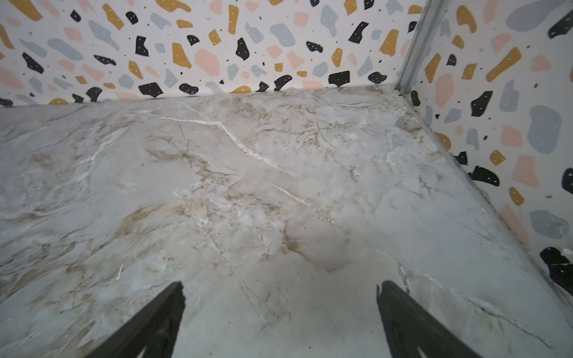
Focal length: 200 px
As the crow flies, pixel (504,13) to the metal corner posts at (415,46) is 15.7 centimeters.
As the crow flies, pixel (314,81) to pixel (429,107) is 27.7 centimeters.
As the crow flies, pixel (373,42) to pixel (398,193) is 36.2 centimeters.
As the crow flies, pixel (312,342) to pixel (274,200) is 16.5 centimeters.
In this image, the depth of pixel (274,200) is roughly 30.3 centimeters.
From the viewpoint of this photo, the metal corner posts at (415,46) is 45.4 centimeters away.
